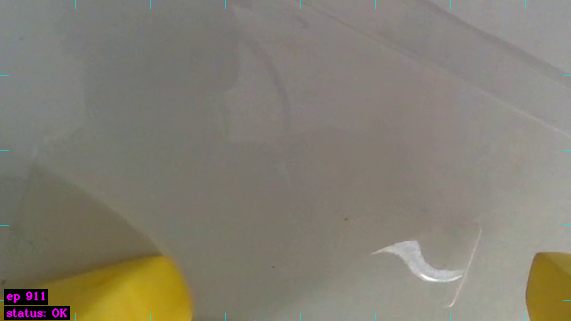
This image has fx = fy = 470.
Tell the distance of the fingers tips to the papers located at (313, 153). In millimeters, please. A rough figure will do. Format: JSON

{"estimate_mm": 26}

